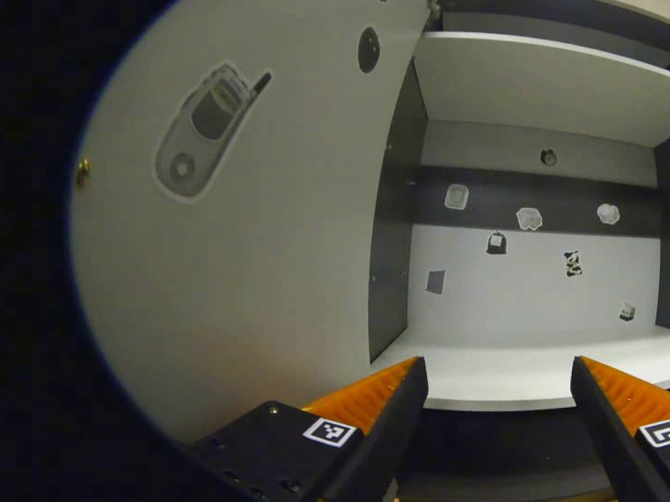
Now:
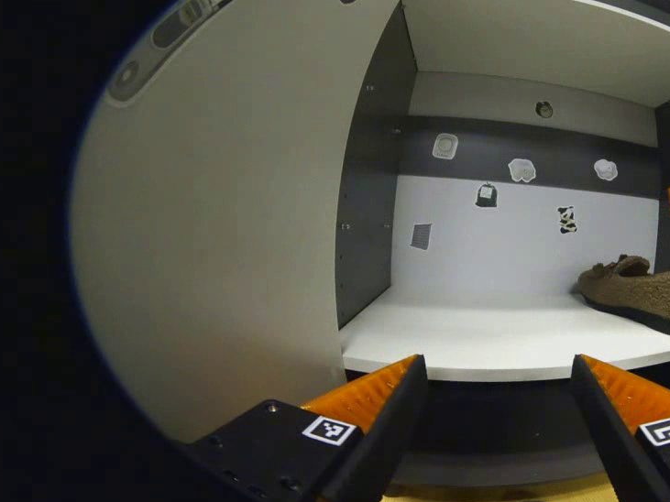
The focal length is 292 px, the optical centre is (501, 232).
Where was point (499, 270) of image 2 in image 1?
[510, 311]
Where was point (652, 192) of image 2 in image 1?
[653, 233]
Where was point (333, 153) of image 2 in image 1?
[362, 215]
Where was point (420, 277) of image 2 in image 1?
[435, 319]
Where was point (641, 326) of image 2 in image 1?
[644, 358]
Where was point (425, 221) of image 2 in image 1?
[439, 267]
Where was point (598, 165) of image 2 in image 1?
[601, 209]
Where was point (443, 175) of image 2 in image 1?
[455, 224]
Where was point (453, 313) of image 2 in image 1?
[467, 353]
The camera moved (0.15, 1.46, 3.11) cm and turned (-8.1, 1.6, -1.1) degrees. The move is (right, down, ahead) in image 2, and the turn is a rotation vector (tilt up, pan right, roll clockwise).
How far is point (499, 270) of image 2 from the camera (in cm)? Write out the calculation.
Same point in image 1: (510, 311)
Lens distortion: too large to triangulate
Depth by eye ≈ 48.3 cm
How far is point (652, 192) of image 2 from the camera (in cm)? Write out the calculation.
Same point in image 1: (653, 233)
Lens distortion: too large to triangulate
Depth by eye ≈ 50.6 cm
